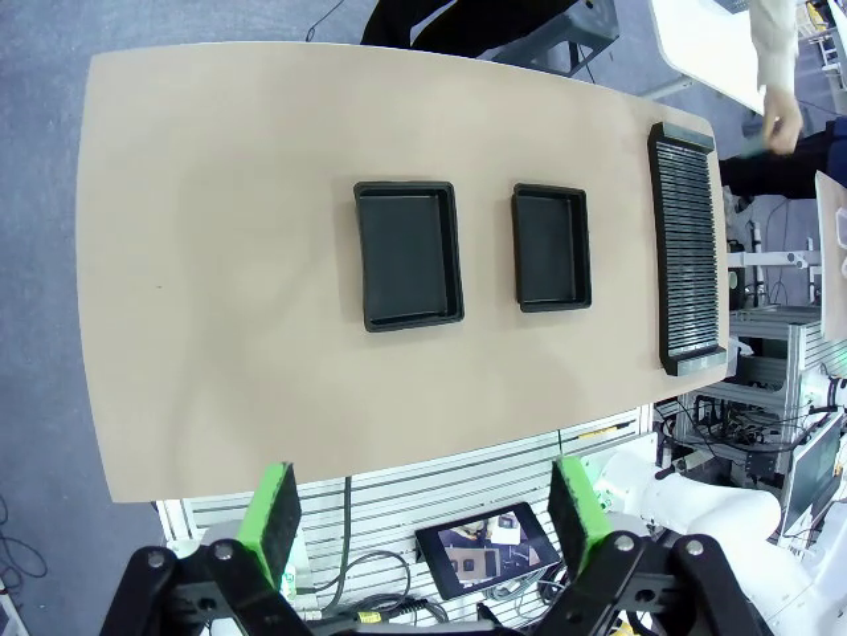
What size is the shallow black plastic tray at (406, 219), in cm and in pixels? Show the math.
True span ≈ 18.9 cm
Edges: (404, 183), (414, 327)
Apparent span = √((414 - 404)² + (327 - 183)²) = 144 px
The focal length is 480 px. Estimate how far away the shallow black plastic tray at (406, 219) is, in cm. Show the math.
Distance from the camera = focal length · true span / apparent span = 480 · 18.9 / 144 = 63.0 cm
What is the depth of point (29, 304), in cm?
109.6
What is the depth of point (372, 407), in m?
0.633
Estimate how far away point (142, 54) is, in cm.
47.5
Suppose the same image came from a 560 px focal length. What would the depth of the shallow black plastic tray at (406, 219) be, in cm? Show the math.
Distance from the camera = focal length · true span / apparent span = 560 · 18.9 / 144 = 73.5 cm
